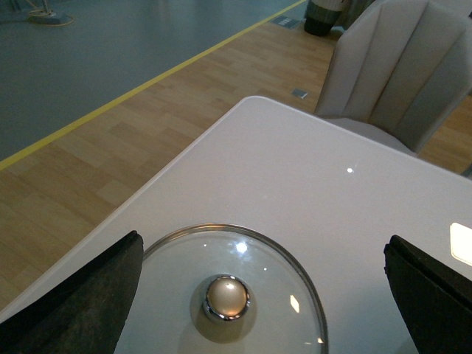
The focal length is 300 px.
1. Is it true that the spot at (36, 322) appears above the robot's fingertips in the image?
no
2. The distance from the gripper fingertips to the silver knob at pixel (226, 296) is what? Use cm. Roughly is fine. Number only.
20
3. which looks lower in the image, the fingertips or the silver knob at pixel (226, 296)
the silver knob at pixel (226, 296)
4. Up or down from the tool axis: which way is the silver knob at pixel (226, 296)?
down
